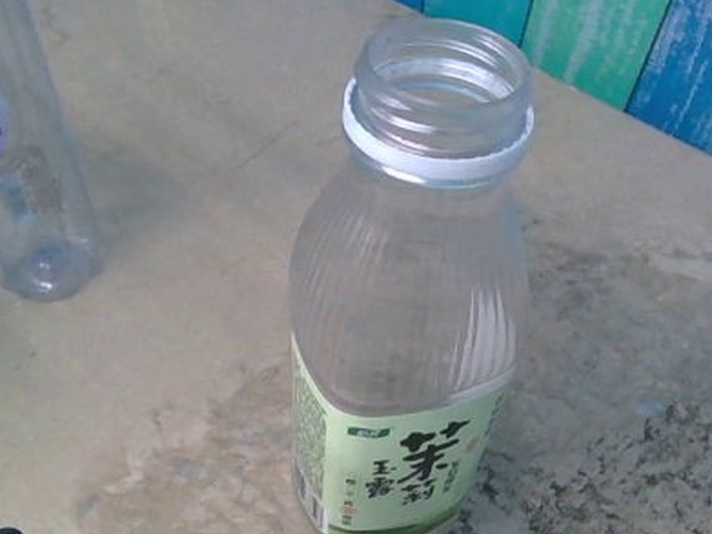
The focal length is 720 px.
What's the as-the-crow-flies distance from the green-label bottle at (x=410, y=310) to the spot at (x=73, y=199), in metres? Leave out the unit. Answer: 0.222
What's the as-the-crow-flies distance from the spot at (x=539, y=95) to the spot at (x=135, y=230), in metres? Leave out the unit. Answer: 0.290
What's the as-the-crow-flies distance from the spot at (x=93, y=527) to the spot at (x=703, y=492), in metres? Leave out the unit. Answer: 0.257
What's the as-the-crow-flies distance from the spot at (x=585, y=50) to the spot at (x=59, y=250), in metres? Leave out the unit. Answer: 0.381
